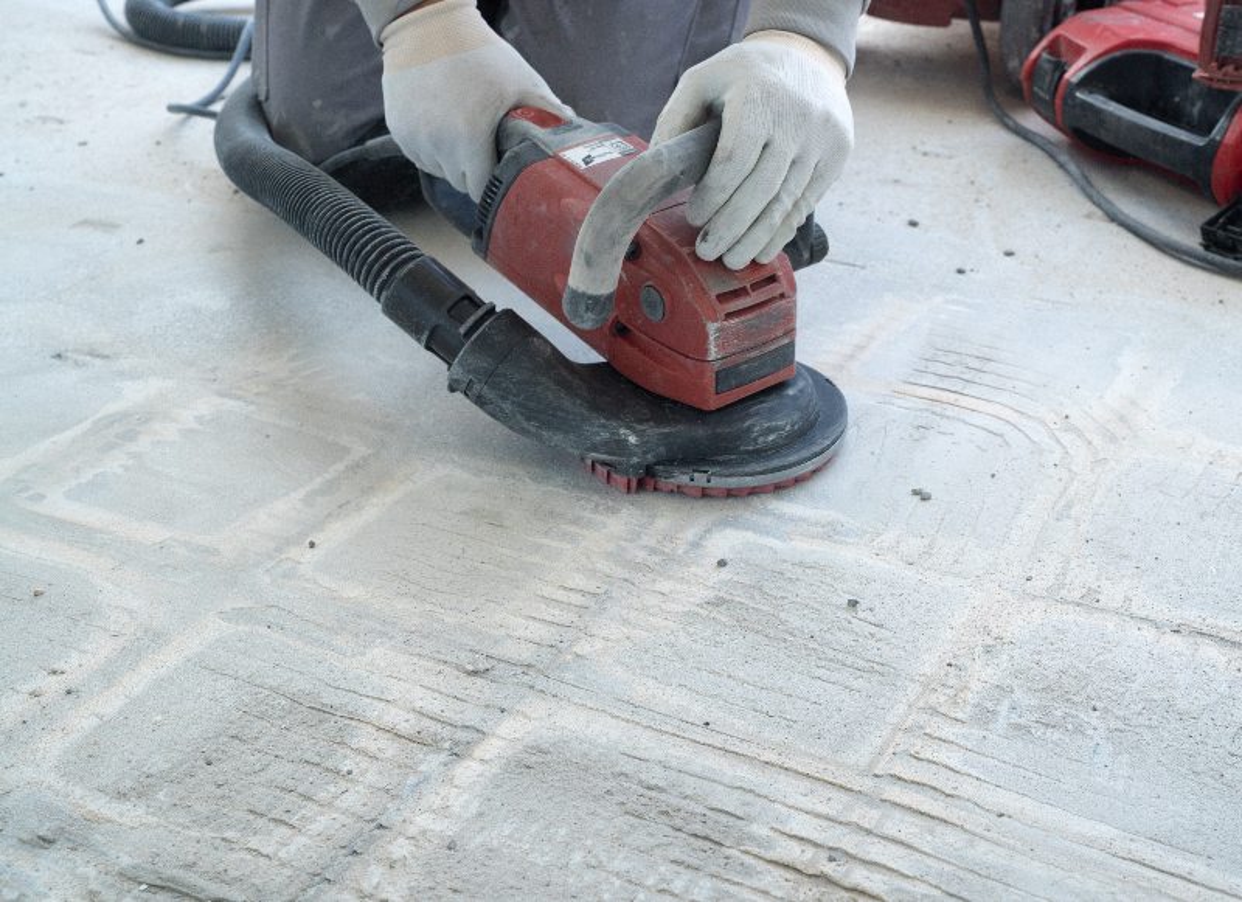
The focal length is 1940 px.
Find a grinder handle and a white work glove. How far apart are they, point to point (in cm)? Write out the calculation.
Grinder handle: pixel (632, 216), depth ≈ 134.9 cm
White work glove: pixel (761, 140), depth ≈ 138.8 cm
Offset in the image plane ≈ 11.0 cm
Depth offset = 138.8 - 134.9 = 3.9 cm
Total distance = √(offset in the image plane² + depth offset²) = √(11.0² + 3.9²) = 11.7 cm
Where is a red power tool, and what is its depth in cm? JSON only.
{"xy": [635, 258], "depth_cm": 142.6}
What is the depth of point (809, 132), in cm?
142.2
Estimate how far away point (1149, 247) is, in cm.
187.8
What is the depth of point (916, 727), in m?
1.272
